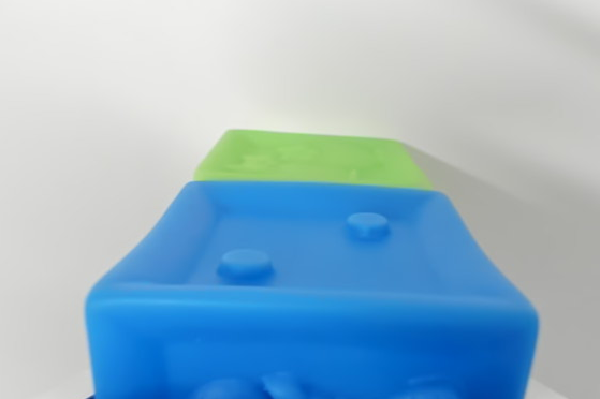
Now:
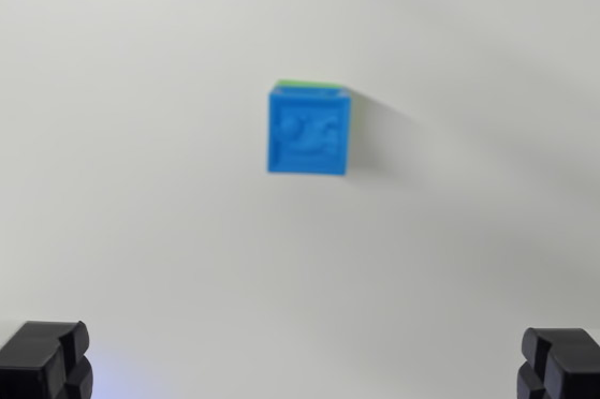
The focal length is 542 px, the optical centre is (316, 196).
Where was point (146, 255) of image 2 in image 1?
out of view
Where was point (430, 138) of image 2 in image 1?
out of view
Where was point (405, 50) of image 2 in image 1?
[578, 45]
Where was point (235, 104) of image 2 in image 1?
[113, 192]
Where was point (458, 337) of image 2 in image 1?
out of view
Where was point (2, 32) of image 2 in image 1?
out of view
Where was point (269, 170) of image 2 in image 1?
out of view
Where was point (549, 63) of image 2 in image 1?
out of view
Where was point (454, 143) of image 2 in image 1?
out of view
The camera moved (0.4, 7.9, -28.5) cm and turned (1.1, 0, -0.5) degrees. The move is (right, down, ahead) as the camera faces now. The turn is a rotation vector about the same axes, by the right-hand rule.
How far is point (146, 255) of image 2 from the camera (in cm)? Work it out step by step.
Match in image 1: out of view, so can't triangulate
Estimated depth: about 49.2 cm
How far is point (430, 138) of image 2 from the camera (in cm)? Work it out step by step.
Match in image 1: out of view, so can't triangulate
Estimated depth: about 46.4 cm
